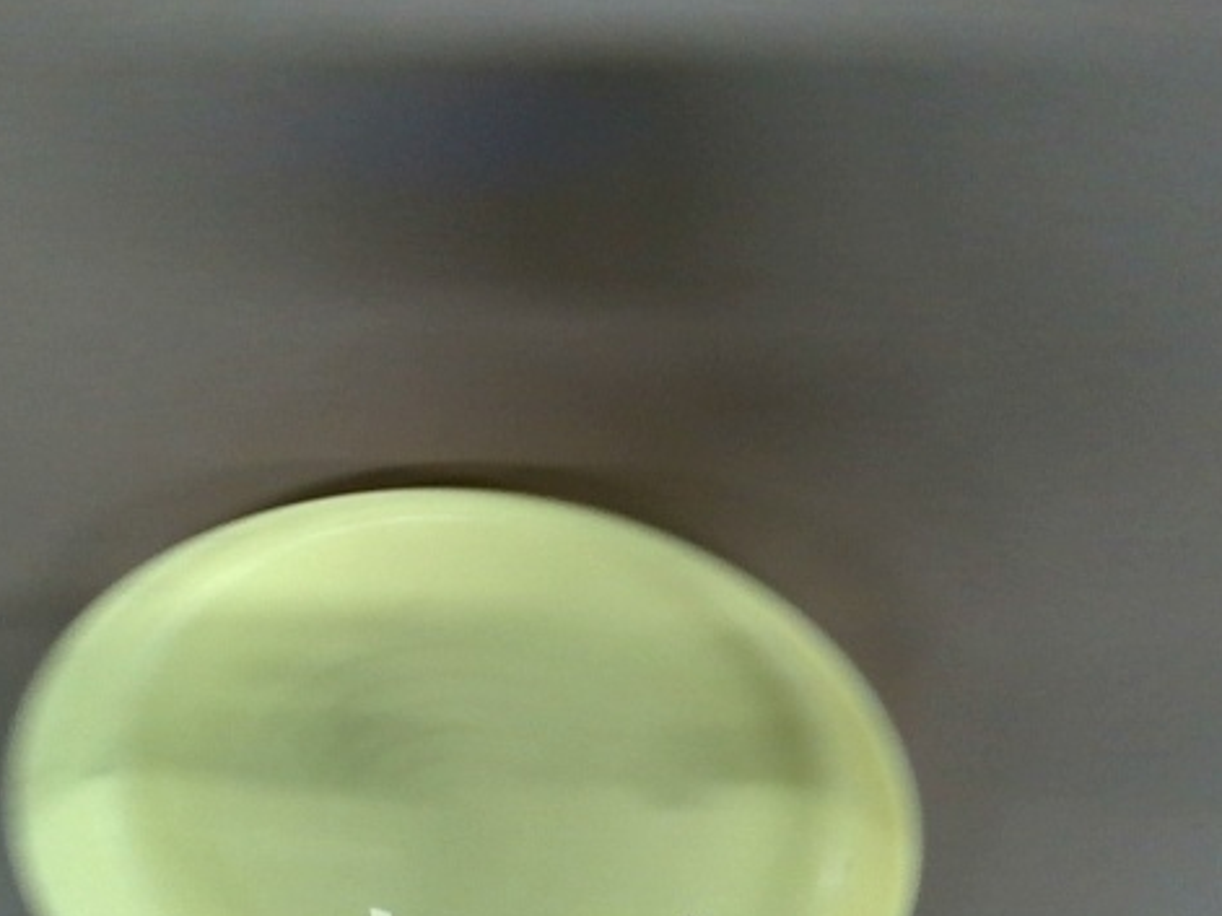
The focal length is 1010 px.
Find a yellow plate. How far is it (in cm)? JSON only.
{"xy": [473, 803], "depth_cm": 22.2}
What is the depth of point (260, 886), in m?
0.235
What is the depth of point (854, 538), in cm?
19.1
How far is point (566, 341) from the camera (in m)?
0.173
